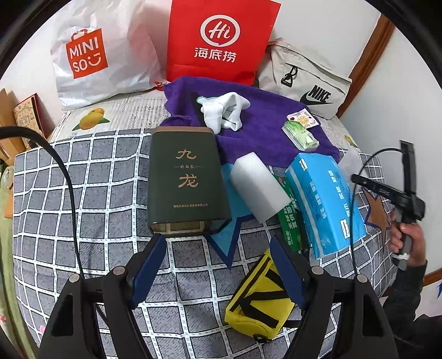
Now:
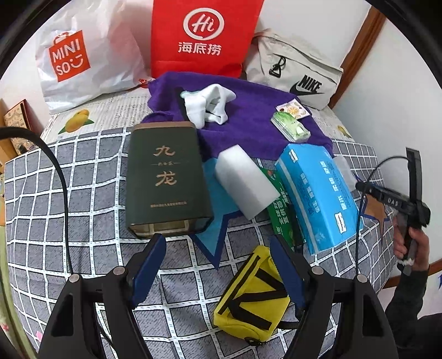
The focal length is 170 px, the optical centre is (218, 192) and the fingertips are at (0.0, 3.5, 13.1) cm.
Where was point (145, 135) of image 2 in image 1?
[167, 138]
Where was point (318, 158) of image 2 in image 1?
[326, 168]
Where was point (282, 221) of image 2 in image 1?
[291, 225]
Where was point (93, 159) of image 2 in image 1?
[109, 157]
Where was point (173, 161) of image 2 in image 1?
[195, 165]
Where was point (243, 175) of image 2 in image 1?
[257, 181]
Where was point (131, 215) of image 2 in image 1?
[153, 214]
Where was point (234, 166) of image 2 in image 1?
[249, 172]
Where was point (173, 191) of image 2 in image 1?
[193, 193]
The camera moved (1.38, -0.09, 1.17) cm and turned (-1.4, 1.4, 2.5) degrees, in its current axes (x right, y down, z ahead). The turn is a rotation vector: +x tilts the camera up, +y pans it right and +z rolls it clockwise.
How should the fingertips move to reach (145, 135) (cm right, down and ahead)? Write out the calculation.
In image 1: (167, 138)
Lens distortion: too large to triangulate
Depth ≈ 16.7 cm
Right of the camera ≈ -8.0 cm
Down from the camera ≈ -6.2 cm
From the fingertips = (right, down, depth) − fingertips = (-8.0, -6.2, 16.7) − (0.0, 3.5, 13.1) = (-8.0, -9.7, 3.6) cm
Between the fingers? no
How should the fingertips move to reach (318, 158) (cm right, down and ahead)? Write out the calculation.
In image 1: (326, 168)
Lens distortion: too large to triangulate
Depth ≈ 21.9 cm
Right of the camera ≈ 15.1 cm
Down from the camera ≈ -5.0 cm
From the fingertips = (right, down, depth) − fingertips = (15.1, -5.0, 21.9) − (0.0, 3.5, 13.1) = (15.1, -8.5, 8.8) cm
Between the fingers? no
